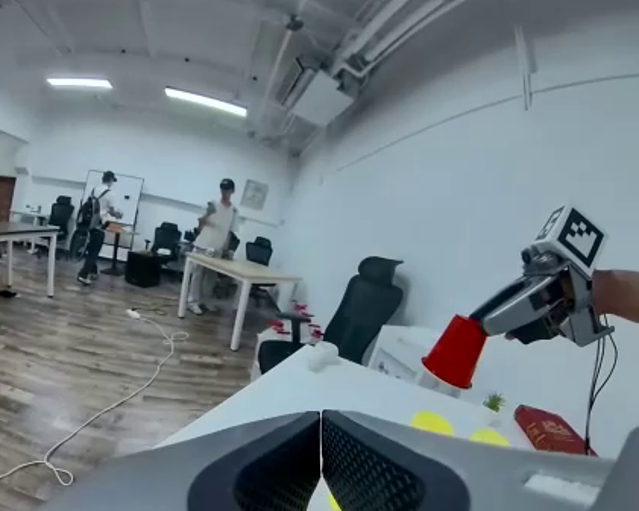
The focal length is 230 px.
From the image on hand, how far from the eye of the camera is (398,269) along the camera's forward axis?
1.46 meters

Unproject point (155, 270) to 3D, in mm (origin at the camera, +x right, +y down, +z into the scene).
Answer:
(-2610, 160, 3246)

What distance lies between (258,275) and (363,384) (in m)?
1.77

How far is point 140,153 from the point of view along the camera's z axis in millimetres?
3745

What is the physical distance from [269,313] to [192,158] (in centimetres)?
337.9

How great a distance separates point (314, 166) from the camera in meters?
3.80

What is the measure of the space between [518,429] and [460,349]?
575mm

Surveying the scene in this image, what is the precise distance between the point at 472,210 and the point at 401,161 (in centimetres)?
83.3

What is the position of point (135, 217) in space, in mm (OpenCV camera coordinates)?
(-3477, -847, 3787)

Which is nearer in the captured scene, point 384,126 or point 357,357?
point 357,357

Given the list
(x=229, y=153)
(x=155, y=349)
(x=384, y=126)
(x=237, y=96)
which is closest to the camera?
(x=155, y=349)

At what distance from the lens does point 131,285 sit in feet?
9.42

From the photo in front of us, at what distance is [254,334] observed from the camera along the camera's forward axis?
252.7 cm

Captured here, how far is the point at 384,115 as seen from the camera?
2135mm

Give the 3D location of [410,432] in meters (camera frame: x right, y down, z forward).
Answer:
(0.035, 0.066, 0.068)

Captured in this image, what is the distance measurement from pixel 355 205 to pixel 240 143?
3.52m

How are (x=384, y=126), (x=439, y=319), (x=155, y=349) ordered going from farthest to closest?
1. (x=384, y=126)
2. (x=155, y=349)
3. (x=439, y=319)

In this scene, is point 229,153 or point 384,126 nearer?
point 384,126

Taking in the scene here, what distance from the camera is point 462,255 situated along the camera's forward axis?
41.63 inches

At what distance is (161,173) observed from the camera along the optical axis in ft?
12.97

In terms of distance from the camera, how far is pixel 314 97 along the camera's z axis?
101.50 inches

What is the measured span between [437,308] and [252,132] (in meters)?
4.37
